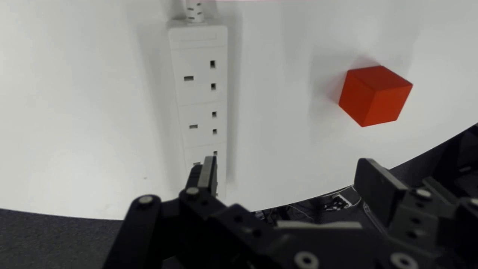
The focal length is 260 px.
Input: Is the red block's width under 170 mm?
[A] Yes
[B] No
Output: A
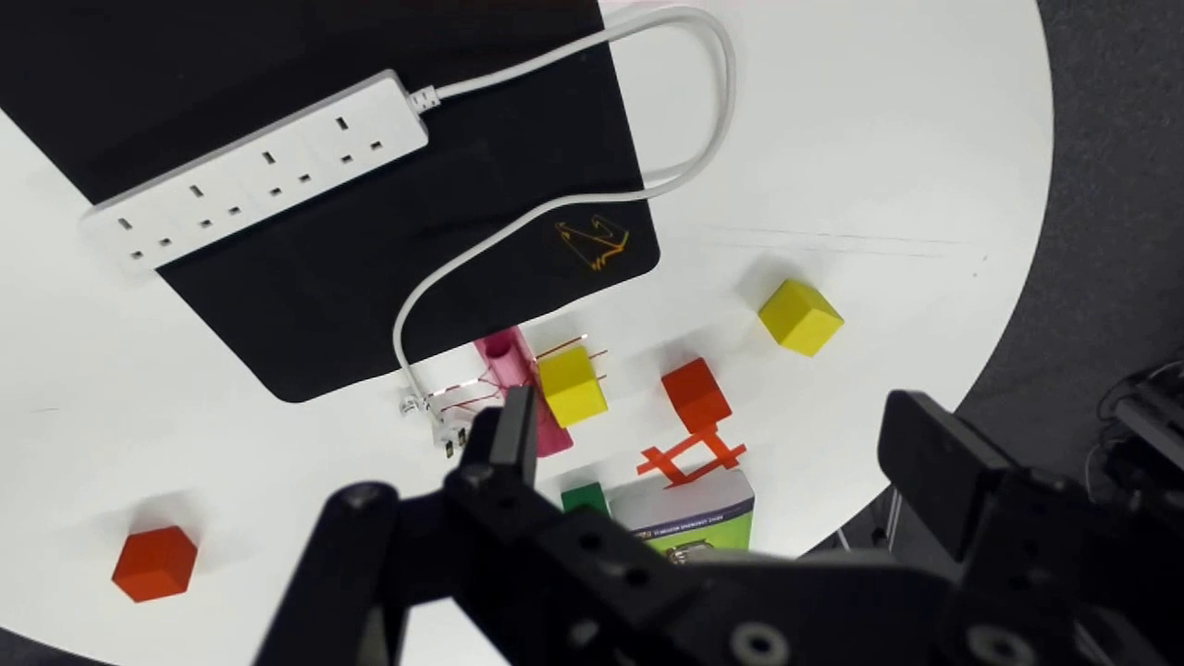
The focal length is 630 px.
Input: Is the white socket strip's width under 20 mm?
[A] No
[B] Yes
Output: A
